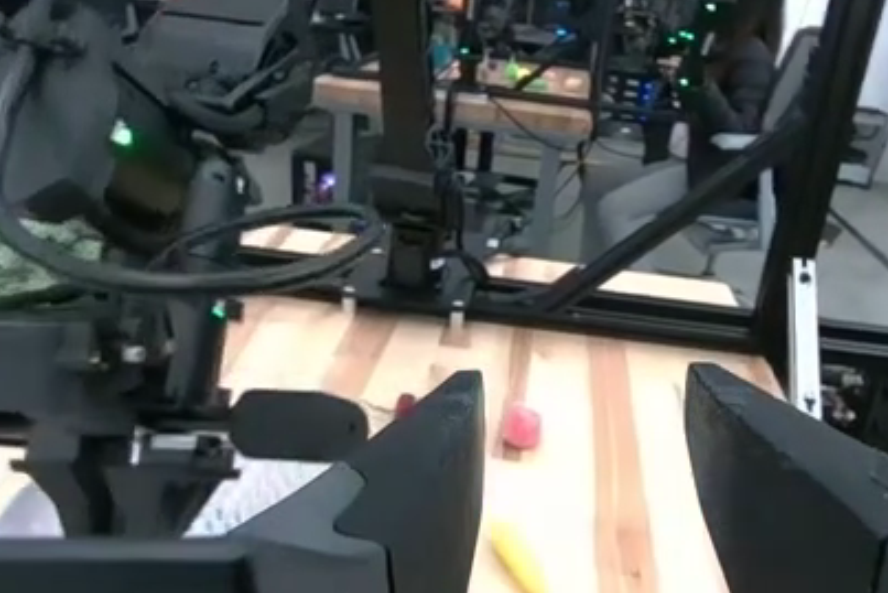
1. The red fruit located at (x=521, y=430): lateral and vertical shift needed to align the TCP (centimetres)?
left: 0.8cm and down: 23.2cm
2. What's the approach distance from the fingertips to the red fruit located at (x=521, y=430) (centimetres)?
35.7cm
